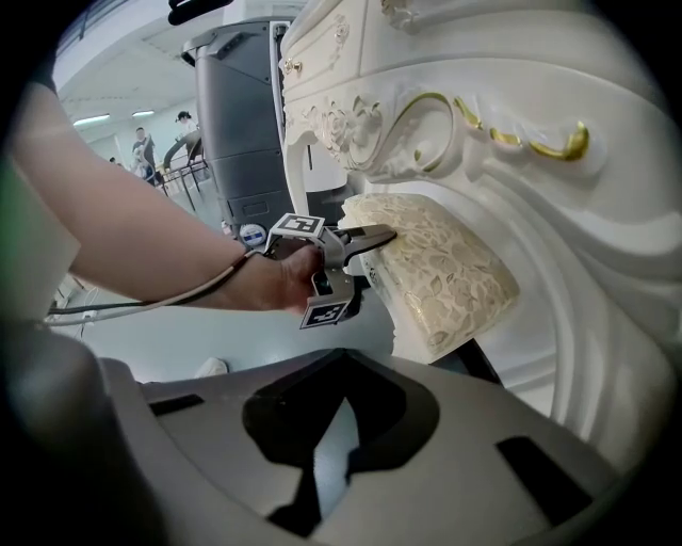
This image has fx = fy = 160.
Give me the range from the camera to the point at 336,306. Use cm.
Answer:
18.3 centimetres
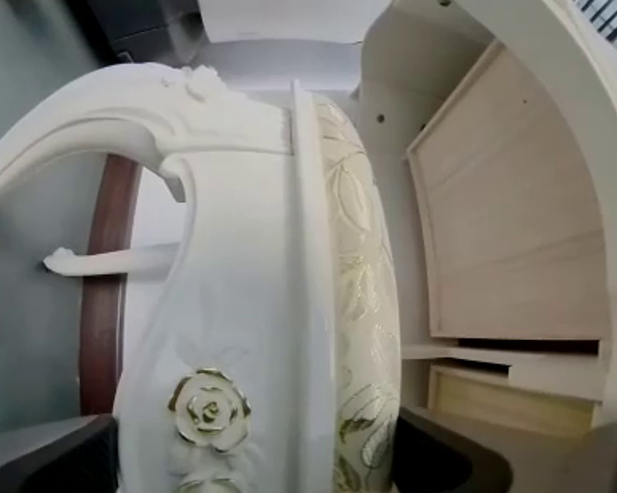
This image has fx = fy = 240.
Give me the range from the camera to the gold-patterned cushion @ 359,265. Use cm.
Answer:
9.2 centimetres
